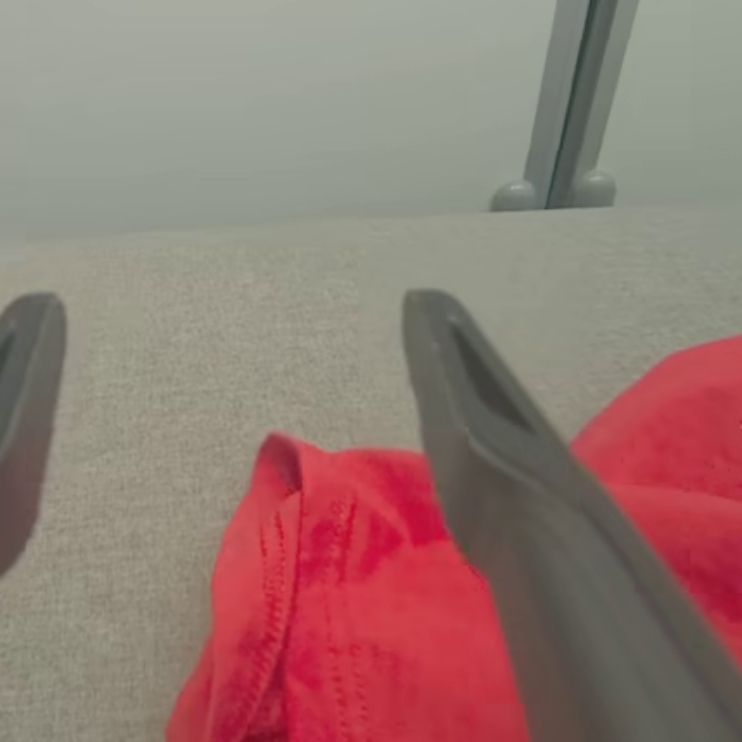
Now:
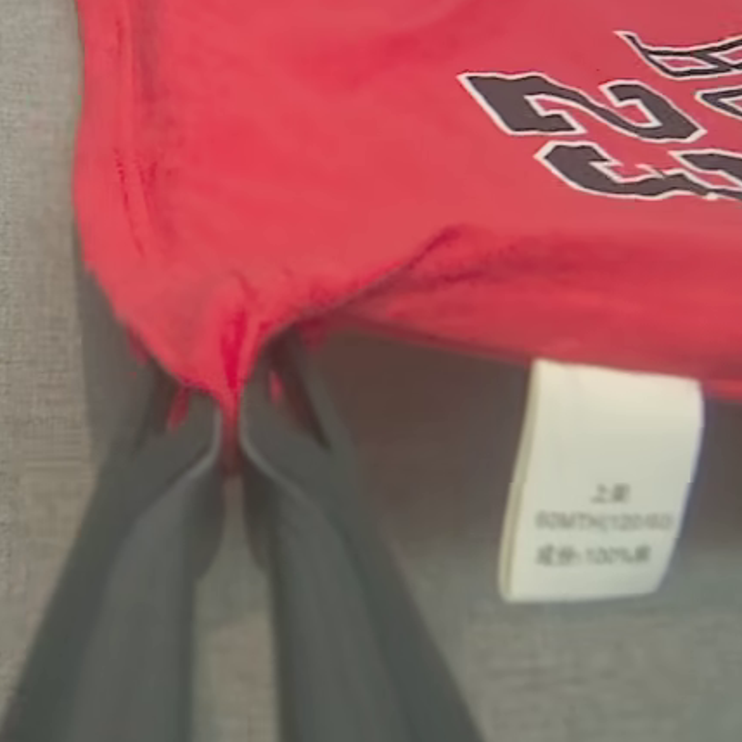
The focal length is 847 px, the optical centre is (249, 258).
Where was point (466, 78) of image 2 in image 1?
hidden
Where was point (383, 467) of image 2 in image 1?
out of view
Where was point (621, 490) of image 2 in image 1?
out of view
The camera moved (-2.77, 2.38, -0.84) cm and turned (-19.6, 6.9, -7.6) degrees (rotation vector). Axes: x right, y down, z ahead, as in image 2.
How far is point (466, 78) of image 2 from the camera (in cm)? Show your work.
In image 1: hidden, so can't triangulate
Estimated depth ≈ 29.2 cm
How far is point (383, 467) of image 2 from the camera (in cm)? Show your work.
In image 1: out of view, so can't triangulate
Estimated depth ≈ 21.2 cm
